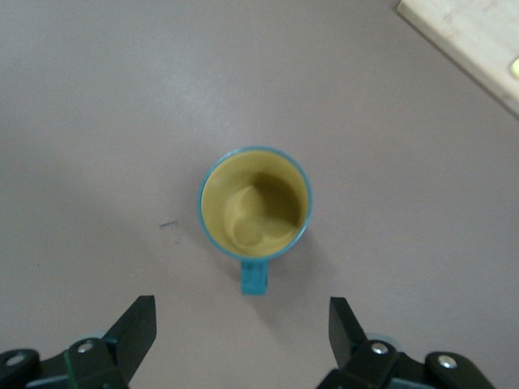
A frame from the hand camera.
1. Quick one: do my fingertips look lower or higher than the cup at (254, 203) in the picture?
lower
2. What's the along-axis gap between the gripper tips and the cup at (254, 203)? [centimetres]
14.8 cm
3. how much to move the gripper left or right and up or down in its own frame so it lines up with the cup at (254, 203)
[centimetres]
right: 0.2 cm, up: 4.4 cm
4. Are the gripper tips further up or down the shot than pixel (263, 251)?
down
